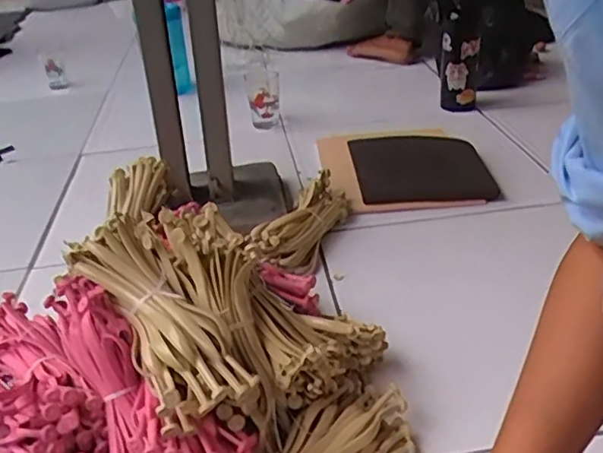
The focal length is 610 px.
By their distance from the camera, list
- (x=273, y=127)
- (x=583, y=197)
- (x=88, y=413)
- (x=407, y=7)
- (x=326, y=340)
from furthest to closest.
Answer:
1. (x=407, y=7)
2. (x=273, y=127)
3. (x=326, y=340)
4. (x=88, y=413)
5. (x=583, y=197)

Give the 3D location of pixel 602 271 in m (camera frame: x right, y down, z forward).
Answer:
(0.177, 0.026, 0.357)

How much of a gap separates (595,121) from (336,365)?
1.011 feet

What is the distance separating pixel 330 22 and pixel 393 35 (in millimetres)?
165

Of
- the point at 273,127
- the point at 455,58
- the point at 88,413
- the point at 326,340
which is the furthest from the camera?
the point at 273,127

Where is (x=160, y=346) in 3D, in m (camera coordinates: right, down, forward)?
(-0.108, 0.092, 0.465)

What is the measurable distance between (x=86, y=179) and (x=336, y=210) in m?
0.545

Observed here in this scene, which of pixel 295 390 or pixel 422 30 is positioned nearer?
pixel 295 390

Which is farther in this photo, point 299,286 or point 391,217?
point 391,217

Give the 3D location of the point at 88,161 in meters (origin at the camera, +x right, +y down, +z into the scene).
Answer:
(-0.398, -0.121, 1.137)

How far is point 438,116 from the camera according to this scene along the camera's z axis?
1.416 m

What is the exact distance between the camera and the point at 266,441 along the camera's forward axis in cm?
49.9

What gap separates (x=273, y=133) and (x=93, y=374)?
0.832m

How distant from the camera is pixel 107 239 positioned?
51.5 centimetres

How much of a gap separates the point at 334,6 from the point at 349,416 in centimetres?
119.9

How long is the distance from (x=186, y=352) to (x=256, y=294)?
11.3 centimetres

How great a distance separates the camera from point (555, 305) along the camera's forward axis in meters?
0.369

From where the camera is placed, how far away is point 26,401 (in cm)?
47.4

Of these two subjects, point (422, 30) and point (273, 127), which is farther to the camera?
point (422, 30)

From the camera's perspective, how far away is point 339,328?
1.848 feet

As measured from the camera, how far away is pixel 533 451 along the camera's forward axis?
0.309 m

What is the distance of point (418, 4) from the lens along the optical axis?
142.6 cm

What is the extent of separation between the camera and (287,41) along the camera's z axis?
1548mm
